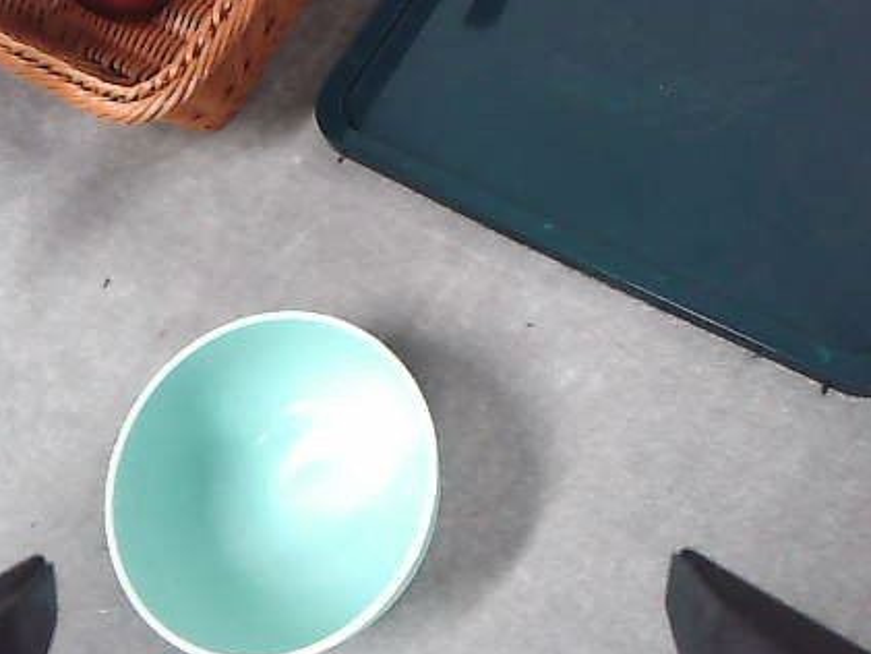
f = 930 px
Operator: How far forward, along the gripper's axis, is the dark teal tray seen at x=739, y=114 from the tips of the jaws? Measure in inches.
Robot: approx. 10.3 in
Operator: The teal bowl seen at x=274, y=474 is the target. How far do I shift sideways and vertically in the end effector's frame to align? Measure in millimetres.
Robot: 35 mm to the left, 104 mm down
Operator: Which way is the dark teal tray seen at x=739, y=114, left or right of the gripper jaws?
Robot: right
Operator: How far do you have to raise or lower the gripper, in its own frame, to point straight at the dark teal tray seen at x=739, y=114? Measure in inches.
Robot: 1.2 in up
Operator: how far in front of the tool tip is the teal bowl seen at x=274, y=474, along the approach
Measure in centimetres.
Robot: approx. 22.3 cm
